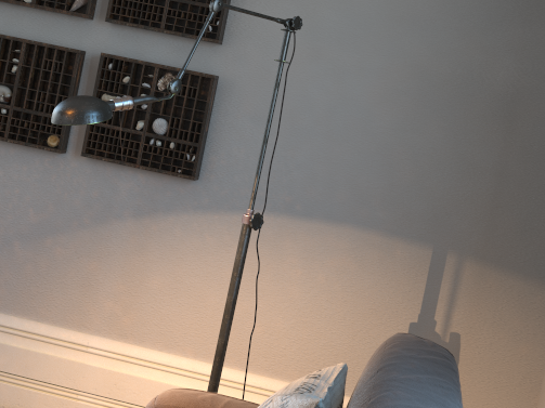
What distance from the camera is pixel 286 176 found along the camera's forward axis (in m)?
3.72

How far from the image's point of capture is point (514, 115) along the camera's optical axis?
3569 mm

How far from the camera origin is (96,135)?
12.5ft

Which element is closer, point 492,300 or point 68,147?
point 492,300

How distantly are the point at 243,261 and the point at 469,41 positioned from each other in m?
1.32

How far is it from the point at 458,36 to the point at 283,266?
111 cm

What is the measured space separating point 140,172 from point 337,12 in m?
1.00

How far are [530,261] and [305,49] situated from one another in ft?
3.86

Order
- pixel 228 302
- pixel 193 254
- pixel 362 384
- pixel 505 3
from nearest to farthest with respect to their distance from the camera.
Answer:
pixel 362 384 → pixel 228 302 → pixel 505 3 → pixel 193 254

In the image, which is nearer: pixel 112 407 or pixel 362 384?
pixel 362 384

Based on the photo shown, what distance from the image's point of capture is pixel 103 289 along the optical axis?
3.86 m

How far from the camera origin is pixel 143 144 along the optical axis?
375 cm

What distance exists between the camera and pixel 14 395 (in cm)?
389

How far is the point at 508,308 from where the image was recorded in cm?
360

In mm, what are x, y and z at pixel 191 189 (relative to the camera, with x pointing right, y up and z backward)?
(-316, 57, -3787)

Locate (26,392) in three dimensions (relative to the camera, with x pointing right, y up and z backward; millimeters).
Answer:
(-954, -728, -3877)

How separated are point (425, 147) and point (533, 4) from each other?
0.68m

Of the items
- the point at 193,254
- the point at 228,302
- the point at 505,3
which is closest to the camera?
the point at 228,302

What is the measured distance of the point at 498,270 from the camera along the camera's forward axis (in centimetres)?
360

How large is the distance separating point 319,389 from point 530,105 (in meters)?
1.79

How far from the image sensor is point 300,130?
371cm

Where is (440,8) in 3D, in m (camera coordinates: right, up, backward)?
(0.64, 0.75, -3.60)
